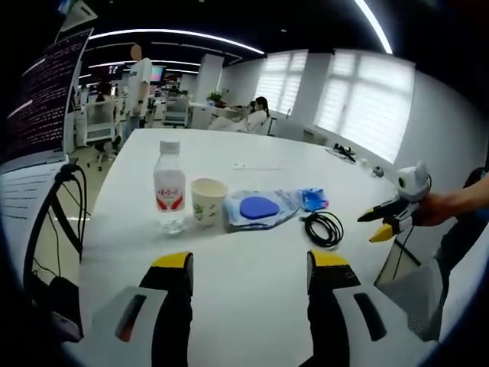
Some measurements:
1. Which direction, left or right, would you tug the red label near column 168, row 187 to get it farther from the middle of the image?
left
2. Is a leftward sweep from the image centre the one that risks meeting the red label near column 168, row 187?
yes
